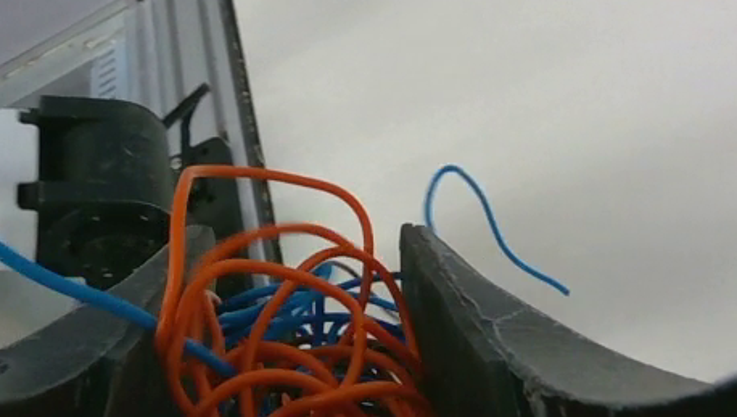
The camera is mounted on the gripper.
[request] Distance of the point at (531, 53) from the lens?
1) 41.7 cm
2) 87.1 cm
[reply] 1)
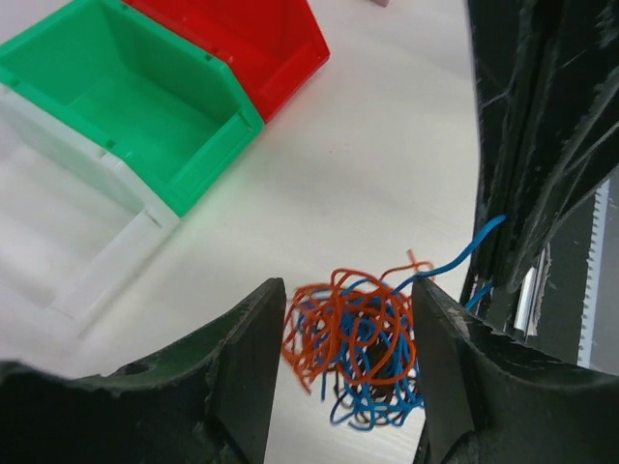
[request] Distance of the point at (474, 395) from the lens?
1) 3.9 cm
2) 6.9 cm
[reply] 2)
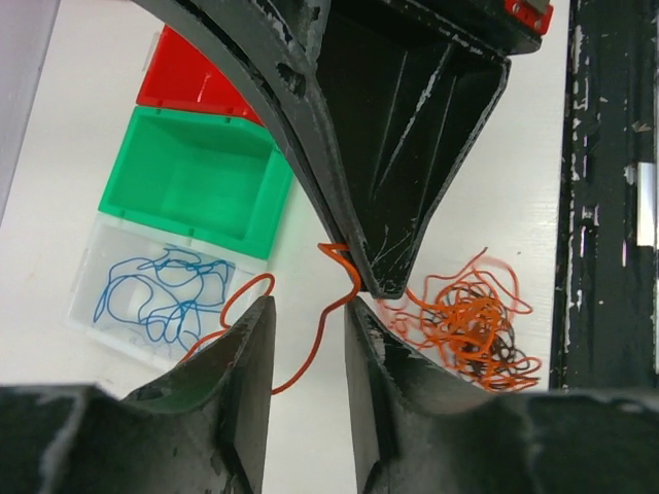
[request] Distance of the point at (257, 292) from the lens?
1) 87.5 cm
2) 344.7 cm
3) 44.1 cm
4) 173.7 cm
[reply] 3)
